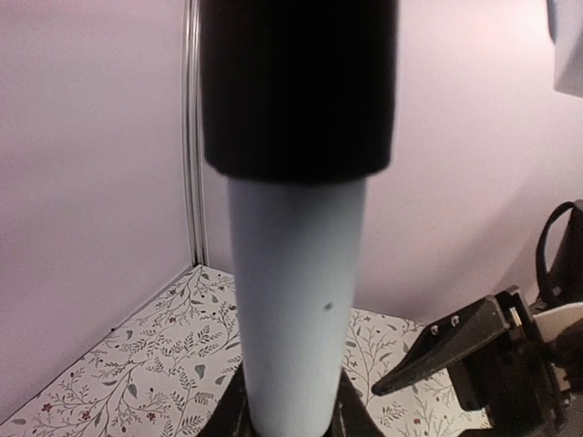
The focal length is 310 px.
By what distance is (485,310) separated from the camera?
0.139 m

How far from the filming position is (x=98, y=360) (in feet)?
1.428

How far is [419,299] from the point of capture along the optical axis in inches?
24.62

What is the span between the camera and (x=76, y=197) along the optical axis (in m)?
0.425

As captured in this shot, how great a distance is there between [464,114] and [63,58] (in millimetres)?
671

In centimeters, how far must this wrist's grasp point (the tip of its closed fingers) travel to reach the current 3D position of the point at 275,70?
9.2

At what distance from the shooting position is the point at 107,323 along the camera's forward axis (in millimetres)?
509

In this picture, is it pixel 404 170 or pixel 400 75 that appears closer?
pixel 400 75

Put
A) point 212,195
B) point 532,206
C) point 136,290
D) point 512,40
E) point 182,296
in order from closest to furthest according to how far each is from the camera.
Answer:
1. point 512,40
2. point 532,206
3. point 136,290
4. point 182,296
5. point 212,195

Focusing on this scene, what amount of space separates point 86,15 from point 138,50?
5.28 inches

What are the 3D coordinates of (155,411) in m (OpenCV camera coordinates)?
(-0.197, 0.291, 0.366)

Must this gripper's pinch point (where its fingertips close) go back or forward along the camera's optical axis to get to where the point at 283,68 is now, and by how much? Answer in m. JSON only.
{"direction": "back", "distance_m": 0.062}

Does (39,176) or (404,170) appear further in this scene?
(404,170)

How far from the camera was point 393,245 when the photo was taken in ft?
1.994

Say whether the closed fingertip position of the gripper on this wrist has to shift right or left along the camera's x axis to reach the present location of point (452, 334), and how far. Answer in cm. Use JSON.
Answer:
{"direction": "right", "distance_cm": 8.5}

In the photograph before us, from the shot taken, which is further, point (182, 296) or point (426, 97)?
point (182, 296)

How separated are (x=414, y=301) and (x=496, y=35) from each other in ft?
1.861

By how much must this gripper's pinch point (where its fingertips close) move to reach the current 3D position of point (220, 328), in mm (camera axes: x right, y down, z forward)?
(-129, 163, 459)

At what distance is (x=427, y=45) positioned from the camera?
0.459m

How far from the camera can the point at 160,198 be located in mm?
631

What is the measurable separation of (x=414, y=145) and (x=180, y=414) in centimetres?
59.1

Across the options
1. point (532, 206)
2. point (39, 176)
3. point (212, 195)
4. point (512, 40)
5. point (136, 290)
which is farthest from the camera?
point (212, 195)

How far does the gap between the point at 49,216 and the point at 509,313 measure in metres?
0.553

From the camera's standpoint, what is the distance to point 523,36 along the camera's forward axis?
38.5cm

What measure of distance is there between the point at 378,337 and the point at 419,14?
0.605m

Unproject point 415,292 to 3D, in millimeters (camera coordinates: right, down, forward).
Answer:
(275, 169, 623)

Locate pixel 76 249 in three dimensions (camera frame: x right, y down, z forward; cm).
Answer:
(-35.6, 5.9, 43.7)
